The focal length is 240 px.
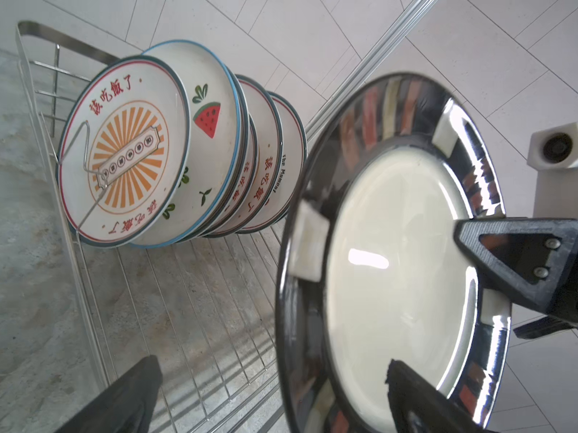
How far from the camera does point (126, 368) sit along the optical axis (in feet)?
0.70

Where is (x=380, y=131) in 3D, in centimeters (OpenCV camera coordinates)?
(4.6, -4.0, 12.8)

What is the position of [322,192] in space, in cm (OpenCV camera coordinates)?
(1.3, -0.9, 9.8)

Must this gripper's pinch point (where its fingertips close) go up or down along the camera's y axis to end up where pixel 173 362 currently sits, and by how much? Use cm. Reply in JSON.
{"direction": "down", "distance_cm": 9.3}

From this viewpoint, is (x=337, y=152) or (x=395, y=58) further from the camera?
(x=395, y=58)

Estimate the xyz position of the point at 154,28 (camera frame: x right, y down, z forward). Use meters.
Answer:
(-0.235, -0.304, 0.421)

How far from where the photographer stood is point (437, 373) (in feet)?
0.55

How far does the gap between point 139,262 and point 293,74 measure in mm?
581

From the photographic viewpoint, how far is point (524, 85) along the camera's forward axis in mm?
578

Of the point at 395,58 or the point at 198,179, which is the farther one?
the point at 395,58

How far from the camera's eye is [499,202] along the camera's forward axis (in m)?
0.21

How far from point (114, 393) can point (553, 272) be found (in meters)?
0.27

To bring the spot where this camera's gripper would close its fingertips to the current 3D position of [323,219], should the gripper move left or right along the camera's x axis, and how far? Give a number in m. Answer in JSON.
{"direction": "right", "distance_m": 0.021}

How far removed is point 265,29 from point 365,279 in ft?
1.88

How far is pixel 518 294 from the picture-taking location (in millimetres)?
188

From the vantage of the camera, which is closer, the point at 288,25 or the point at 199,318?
the point at 199,318

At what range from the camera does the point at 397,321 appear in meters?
0.14

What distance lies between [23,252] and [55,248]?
23mm

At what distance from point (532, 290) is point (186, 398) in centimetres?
31.5

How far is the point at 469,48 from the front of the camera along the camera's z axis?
63.0 cm

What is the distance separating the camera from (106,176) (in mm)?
245

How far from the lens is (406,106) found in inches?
5.54

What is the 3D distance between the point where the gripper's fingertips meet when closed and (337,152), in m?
0.09

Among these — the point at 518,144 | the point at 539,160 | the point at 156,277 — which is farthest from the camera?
the point at 518,144

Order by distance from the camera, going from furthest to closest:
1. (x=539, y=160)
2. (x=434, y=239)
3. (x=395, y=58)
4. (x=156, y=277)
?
(x=395, y=58)
(x=156, y=277)
(x=539, y=160)
(x=434, y=239)

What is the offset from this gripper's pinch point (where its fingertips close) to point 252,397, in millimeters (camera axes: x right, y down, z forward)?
(-37, 149, 188)

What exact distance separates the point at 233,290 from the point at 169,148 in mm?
213
